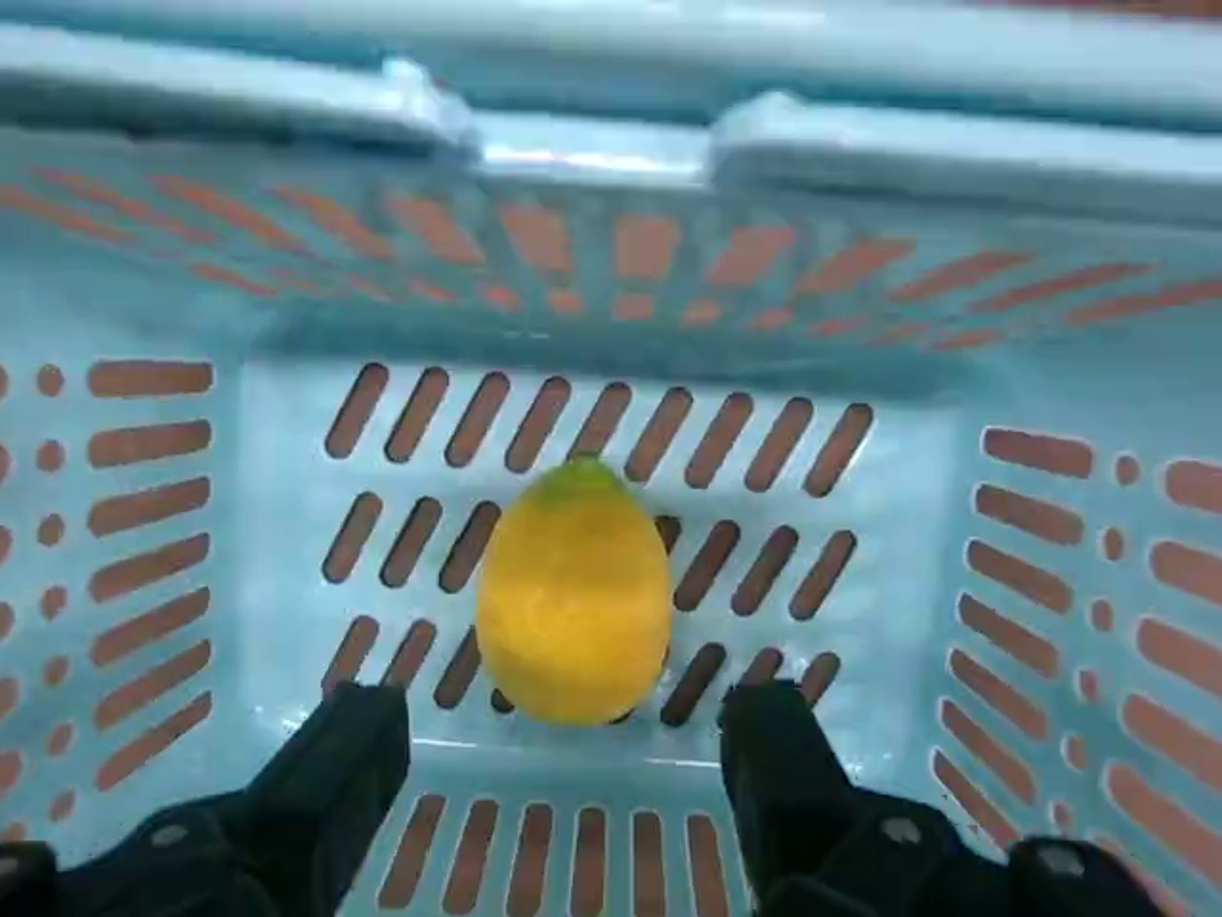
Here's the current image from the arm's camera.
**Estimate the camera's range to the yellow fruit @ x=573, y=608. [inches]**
roughly 8.7 in

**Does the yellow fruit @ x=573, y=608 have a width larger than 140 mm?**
no

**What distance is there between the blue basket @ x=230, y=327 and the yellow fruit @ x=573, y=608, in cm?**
roughly 14.9 cm

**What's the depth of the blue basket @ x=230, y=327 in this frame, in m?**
roughly 0.246 m

